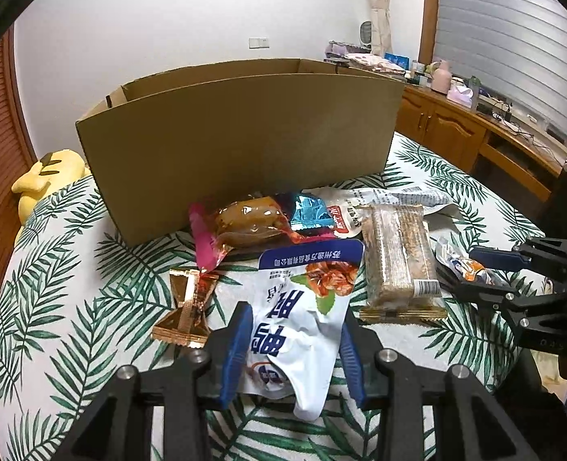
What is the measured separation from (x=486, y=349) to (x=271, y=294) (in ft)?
0.534

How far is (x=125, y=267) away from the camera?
0.181m

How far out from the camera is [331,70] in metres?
0.311

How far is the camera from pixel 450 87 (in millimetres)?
1147

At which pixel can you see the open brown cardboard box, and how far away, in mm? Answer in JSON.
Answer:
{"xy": [235, 128], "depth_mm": 177}

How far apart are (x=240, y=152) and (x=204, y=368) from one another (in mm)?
164

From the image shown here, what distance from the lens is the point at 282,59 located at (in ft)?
1.164

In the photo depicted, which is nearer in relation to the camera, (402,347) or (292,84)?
(402,347)

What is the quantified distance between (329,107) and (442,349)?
0.698 feet

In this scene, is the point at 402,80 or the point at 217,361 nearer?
the point at 217,361

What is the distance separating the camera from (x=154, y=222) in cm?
19.5

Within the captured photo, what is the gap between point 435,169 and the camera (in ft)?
1.072

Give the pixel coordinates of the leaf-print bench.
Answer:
(73, 283)

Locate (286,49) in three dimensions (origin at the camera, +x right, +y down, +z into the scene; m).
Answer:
(0.002, -1.533, 1.701)

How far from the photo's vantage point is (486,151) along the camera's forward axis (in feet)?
3.015

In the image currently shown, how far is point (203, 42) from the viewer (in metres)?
1.393

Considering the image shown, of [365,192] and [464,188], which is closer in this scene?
[365,192]

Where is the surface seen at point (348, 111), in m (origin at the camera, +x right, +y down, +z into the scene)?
(0.060, -0.114, 0.212)

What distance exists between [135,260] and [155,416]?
13.0 centimetres
